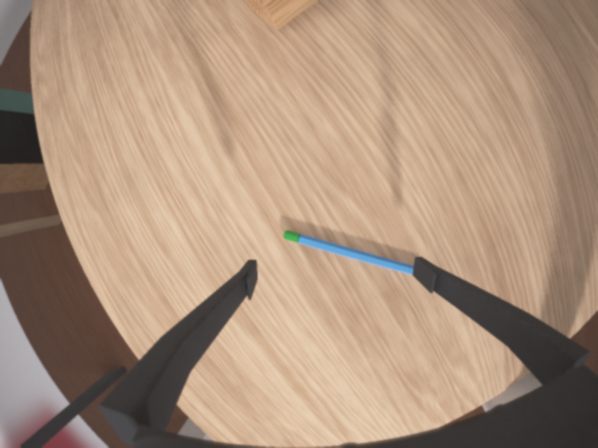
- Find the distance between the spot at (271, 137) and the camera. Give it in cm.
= 18.6
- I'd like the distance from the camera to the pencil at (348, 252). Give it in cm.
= 18.3
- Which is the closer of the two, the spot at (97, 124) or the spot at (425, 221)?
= spot at (425, 221)
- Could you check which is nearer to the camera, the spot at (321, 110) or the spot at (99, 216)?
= spot at (321, 110)
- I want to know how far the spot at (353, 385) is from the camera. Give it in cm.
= 20.8
